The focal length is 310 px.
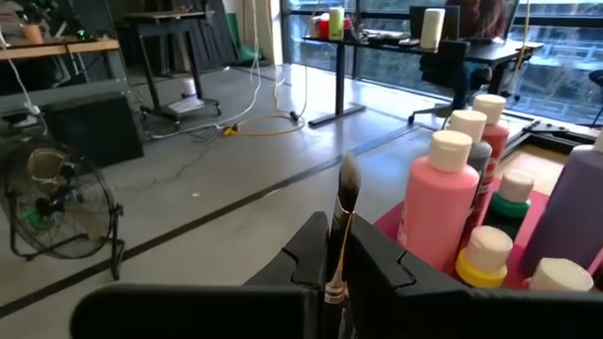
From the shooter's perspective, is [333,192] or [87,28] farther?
[87,28]

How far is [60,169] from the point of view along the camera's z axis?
4.482 feet

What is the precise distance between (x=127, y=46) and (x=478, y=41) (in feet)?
10.77

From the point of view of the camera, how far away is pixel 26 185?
137.6cm

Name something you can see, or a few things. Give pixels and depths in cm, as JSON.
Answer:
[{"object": "paintbrush", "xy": [340, 226], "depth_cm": 9.0}]

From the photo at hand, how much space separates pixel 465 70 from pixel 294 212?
1495 mm

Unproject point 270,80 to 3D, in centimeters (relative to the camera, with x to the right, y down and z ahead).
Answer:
(-47.4, -130.6, 431.6)

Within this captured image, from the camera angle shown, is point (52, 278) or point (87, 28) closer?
point (52, 278)

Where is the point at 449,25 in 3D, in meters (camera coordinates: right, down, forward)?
(0.906, -0.915, 1.883)

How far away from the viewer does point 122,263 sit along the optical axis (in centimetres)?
143.6

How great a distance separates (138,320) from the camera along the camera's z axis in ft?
0.12

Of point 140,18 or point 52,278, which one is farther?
point 140,18

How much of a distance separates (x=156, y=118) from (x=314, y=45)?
97.72 inches

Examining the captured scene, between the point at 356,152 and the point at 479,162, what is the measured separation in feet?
7.13

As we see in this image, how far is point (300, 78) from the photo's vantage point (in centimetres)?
434.0

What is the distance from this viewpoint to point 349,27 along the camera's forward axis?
7.403 feet

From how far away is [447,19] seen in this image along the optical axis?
186.9 centimetres

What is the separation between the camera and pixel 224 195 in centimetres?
191.8
